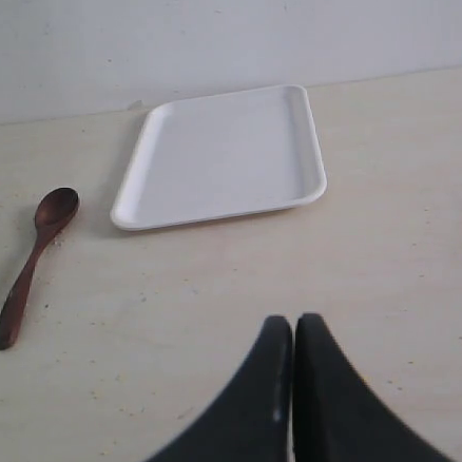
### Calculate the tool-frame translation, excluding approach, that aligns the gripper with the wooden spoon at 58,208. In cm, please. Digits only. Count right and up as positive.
(-21.8, -9.5)

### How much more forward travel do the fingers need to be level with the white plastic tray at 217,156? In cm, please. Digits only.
42.9

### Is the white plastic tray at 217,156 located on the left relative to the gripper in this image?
yes

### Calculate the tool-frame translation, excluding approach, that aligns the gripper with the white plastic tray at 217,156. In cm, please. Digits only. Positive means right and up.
(-7.7, -6.2)

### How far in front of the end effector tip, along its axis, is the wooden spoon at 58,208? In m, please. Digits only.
0.362

